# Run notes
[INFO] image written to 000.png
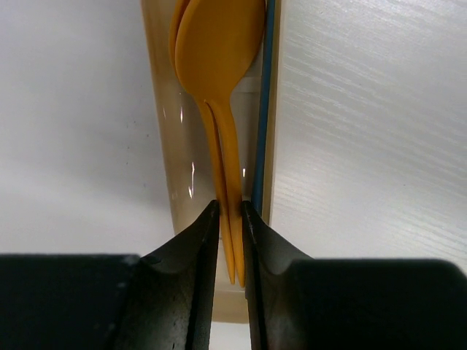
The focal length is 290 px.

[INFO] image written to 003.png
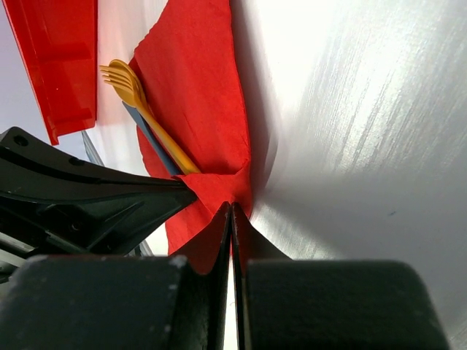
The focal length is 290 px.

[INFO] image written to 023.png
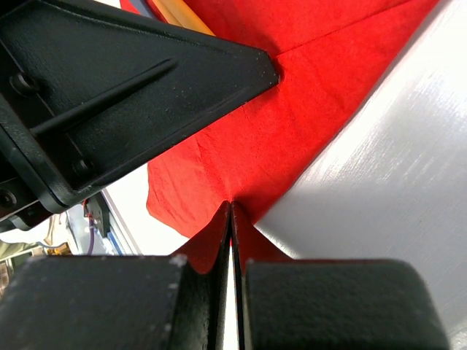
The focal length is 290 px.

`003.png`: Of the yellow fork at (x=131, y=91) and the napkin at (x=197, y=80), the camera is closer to the napkin.
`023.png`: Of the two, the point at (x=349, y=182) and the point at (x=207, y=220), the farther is the point at (x=207, y=220).
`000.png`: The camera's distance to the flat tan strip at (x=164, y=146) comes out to 14.4 centimetres.
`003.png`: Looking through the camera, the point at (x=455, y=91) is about 6.7 centimetres away.
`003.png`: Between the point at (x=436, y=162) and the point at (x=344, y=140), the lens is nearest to the point at (x=436, y=162).
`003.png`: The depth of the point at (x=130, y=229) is 20.6 centimetres.
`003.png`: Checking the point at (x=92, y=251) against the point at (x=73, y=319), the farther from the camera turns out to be the point at (x=92, y=251).
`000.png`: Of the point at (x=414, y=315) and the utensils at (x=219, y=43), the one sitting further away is the utensils at (x=219, y=43).
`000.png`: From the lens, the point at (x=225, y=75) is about 11.8 centimetres away.
